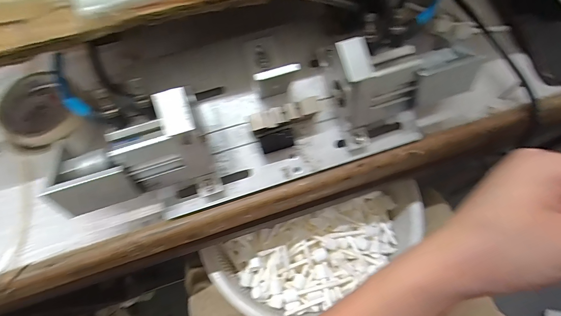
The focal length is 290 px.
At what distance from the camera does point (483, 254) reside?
0.474 ft

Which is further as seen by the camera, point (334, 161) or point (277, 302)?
point (277, 302)

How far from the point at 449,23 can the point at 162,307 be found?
1.047 metres

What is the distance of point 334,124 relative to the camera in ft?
1.010

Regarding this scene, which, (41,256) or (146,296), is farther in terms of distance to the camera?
(146,296)

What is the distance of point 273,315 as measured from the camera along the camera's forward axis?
421 millimetres

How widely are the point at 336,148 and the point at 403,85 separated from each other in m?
0.088

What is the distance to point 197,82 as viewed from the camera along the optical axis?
0.985ft

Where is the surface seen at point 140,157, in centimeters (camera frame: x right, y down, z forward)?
(-11.5, -0.1, 23.6)

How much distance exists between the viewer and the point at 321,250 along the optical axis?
0.452 meters

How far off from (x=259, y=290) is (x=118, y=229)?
22.6 centimetres

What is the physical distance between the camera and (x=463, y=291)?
151mm

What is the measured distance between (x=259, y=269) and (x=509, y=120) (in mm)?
394

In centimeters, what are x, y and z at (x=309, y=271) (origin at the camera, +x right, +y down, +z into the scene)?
(4.7, 18.2, 46.2)

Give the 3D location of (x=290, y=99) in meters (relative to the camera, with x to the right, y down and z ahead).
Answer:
(0.011, -0.062, 0.306)

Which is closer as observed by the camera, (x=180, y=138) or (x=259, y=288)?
(x=180, y=138)

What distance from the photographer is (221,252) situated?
48.7 centimetres

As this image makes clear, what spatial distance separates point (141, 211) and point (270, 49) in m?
0.216

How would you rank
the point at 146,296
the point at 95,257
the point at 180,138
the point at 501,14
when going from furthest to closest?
1. the point at 146,296
2. the point at 501,14
3. the point at 95,257
4. the point at 180,138

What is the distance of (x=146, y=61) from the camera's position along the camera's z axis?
1.217 ft

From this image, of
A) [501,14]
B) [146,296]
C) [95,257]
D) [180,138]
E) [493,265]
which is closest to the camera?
[493,265]

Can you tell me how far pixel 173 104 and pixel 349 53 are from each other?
0.150 meters

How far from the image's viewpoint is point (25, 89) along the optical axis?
13.32 inches
